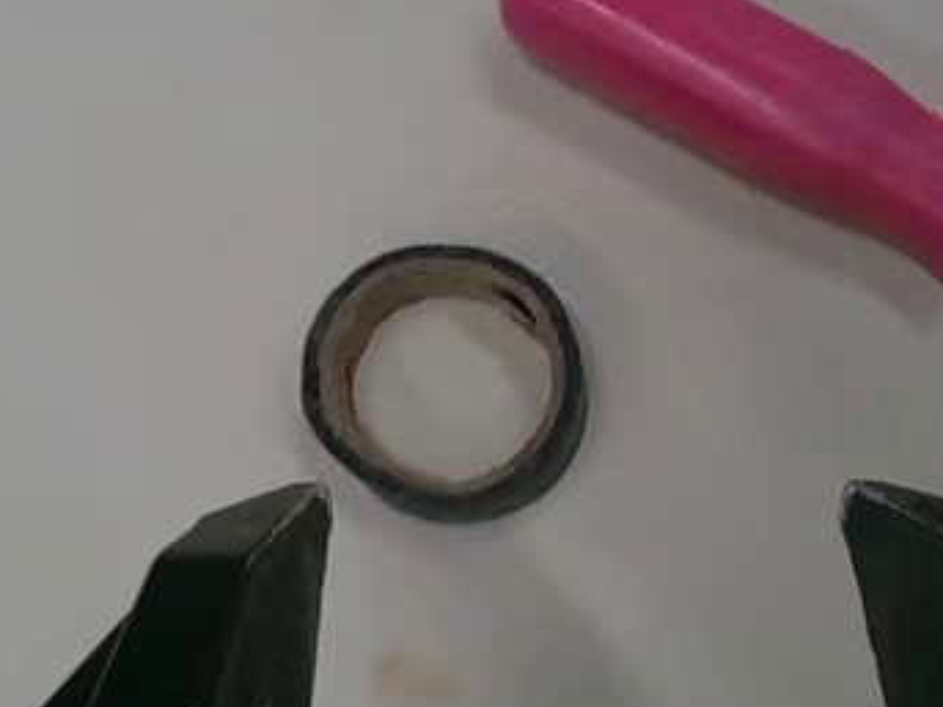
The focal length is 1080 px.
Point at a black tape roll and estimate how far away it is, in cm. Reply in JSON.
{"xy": [416, 273], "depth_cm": 17.1}
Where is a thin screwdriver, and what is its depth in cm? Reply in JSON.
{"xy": [636, 26], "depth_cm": 15.9}
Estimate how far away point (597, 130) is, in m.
0.177
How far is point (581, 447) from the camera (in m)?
0.163
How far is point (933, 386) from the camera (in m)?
0.158
